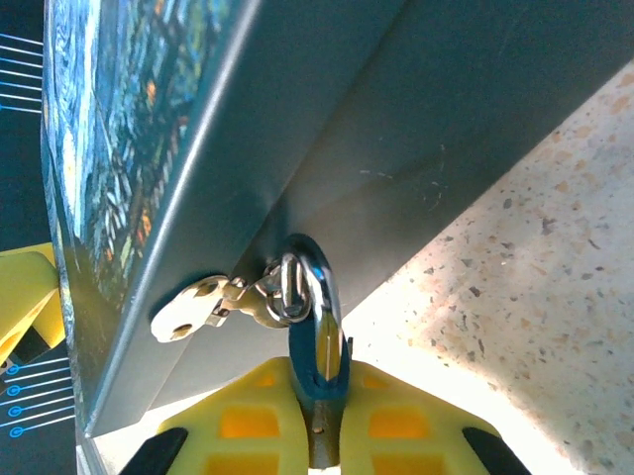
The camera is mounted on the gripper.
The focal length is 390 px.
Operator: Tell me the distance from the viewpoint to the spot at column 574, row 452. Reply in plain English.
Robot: Maybe 8.1 centimetres.
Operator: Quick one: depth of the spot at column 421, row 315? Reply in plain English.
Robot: I'd say 10.9 centimetres.
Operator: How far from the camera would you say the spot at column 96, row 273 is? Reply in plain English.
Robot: Maybe 9.2 centimetres.
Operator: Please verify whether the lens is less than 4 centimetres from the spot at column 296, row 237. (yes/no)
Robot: no
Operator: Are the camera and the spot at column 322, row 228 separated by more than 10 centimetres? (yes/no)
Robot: no
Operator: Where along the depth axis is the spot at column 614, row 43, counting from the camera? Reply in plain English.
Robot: Approximately 6.4 centimetres.
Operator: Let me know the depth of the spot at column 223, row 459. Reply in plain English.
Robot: 5.9 centimetres or so.
